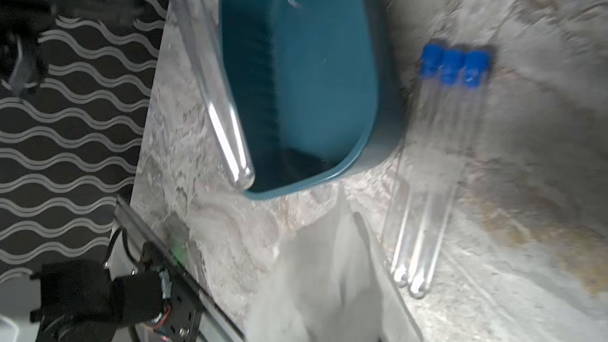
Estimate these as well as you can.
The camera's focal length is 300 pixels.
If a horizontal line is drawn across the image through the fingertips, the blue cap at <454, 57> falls above it.
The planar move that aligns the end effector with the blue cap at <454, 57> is 8 cm right and 5 cm up.
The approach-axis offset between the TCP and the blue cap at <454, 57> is 14 cm.
